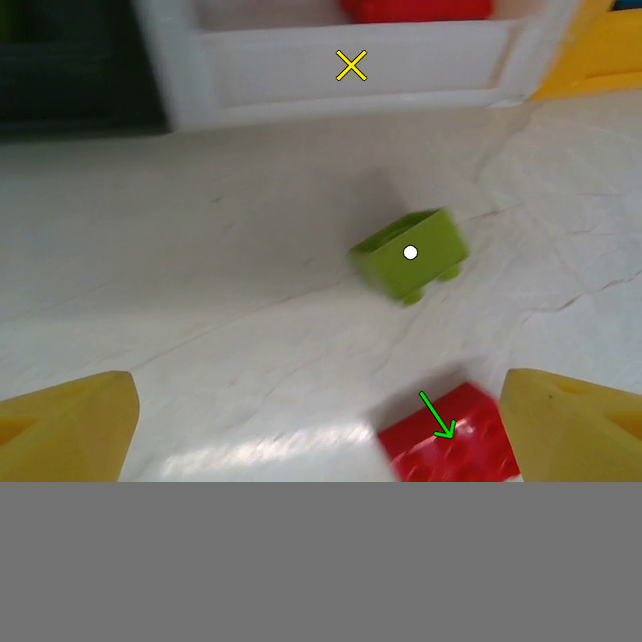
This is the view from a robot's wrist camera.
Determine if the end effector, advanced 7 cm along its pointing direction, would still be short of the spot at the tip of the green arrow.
no
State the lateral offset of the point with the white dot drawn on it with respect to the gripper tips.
The left/right gap between the gripper fingers and the point with the white dot drawn on it measures 3.1 cm right.
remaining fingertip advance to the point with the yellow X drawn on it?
The gripper's remaining advance to be level with the point with the yellow X drawn on it is 6.0 cm.
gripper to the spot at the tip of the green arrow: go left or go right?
In the photo, the spot at the tip of the green arrow is found to the right of the gripper.
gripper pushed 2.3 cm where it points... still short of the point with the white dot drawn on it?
yes
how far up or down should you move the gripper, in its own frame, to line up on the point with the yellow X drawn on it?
The TCP, moving up or down in the tool frame to center on the point with the yellow X drawn on it, needs to go 6.8 cm up.
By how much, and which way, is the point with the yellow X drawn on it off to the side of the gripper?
Lining my fingers up with the point with the yellow X drawn on it takes a sideways move of 1.0 cm right.
